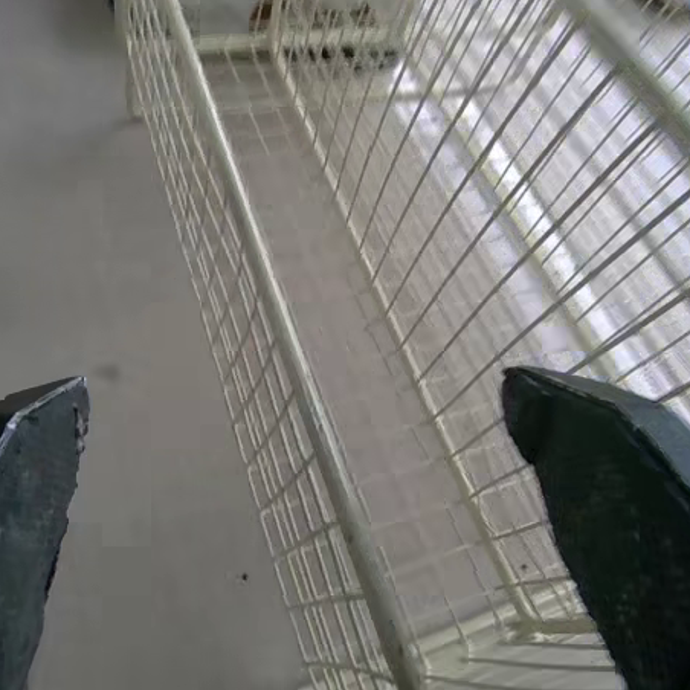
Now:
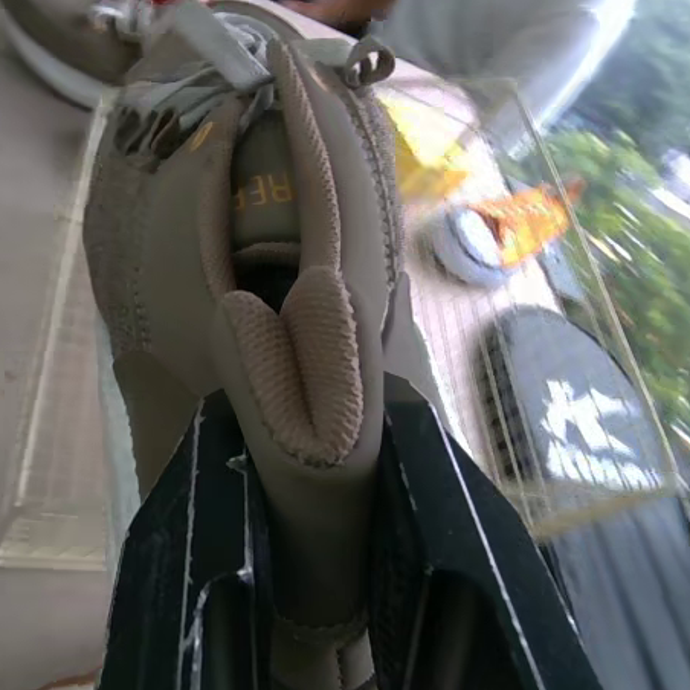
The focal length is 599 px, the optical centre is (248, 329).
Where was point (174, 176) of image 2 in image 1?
moved
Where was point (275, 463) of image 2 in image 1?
moved
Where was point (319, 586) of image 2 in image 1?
moved
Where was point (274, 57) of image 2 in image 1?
moved
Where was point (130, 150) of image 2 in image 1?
moved
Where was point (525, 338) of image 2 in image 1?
out of view
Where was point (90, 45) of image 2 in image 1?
out of view
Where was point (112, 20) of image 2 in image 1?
out of view
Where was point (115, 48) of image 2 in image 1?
out of view
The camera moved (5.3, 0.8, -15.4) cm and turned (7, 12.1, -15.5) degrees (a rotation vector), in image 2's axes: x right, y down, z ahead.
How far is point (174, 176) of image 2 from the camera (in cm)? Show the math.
In image 1: it moved, so can't triangulate
Estimated depth ≈ 11.5 cm
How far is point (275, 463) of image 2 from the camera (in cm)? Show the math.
In image 1: it moved, so can't triangulate
Estimated depth ≈ 6.5 cm
